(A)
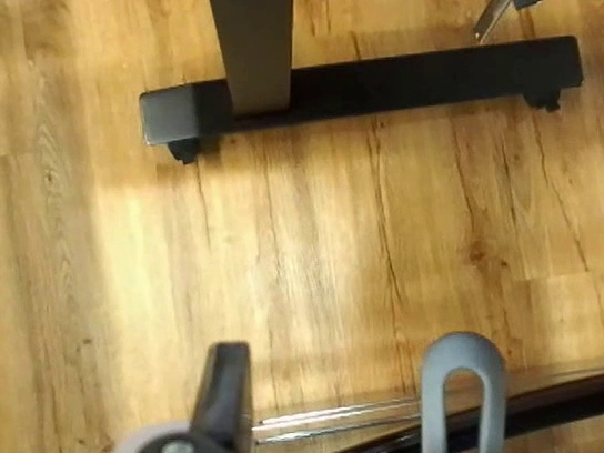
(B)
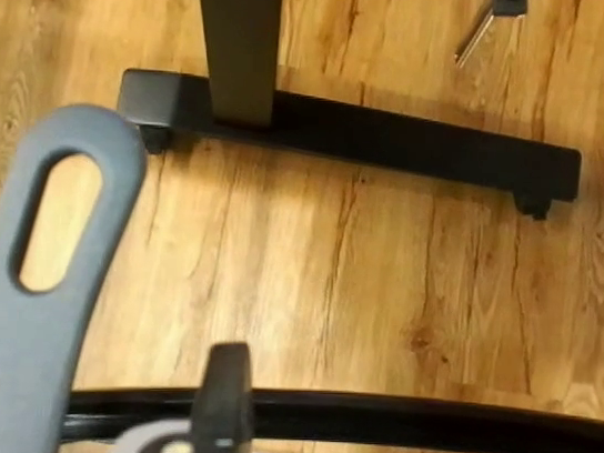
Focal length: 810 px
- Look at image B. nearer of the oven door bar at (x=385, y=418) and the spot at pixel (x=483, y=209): oven door bar at (x=385, y=418)
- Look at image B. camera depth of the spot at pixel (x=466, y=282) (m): 1.21
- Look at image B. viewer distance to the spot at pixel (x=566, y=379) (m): 1.19
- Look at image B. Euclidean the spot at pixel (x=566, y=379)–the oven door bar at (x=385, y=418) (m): 0.93
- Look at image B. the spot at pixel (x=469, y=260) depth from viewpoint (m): 1.22
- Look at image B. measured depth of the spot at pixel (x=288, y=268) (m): 1.20
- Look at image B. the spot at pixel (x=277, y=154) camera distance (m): 1.23
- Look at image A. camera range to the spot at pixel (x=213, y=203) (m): 1.28
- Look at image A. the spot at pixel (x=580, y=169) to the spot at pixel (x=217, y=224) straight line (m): 0.59
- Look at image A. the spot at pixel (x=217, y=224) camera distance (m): 1.28
